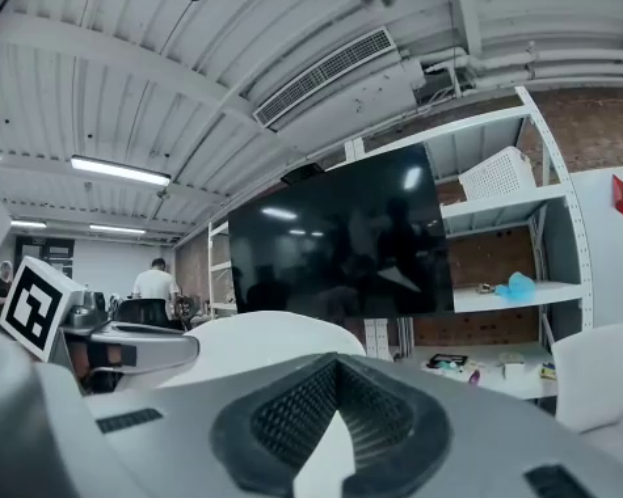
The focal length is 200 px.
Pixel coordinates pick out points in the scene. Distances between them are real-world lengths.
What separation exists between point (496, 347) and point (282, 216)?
1.53 m

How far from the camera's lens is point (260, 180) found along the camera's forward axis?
2.54 m

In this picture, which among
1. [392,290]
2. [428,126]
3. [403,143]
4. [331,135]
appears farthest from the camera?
[331,135]

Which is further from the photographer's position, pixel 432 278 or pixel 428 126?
pixel 428 126

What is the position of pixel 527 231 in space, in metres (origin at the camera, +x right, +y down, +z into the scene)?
(1.406, -0.144, 0.855)

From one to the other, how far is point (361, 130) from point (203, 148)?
1.83 metres

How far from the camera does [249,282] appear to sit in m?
1.16

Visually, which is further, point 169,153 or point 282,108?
point 169,153

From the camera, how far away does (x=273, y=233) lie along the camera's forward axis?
41.98 inches

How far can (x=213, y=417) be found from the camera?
5.3cm

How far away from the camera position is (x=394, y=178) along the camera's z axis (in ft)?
2.40

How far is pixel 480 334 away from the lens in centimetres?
99.2

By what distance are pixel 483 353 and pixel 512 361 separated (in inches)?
8.94

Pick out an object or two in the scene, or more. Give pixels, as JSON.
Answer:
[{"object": "chair", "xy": [601, 378]}]

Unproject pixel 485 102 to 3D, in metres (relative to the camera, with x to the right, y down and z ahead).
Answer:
(1.365, -1.250, 1.052)

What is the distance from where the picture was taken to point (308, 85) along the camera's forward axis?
49.99 inches

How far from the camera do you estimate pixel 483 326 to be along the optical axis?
990 millimetres

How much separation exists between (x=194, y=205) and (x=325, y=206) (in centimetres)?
367.9
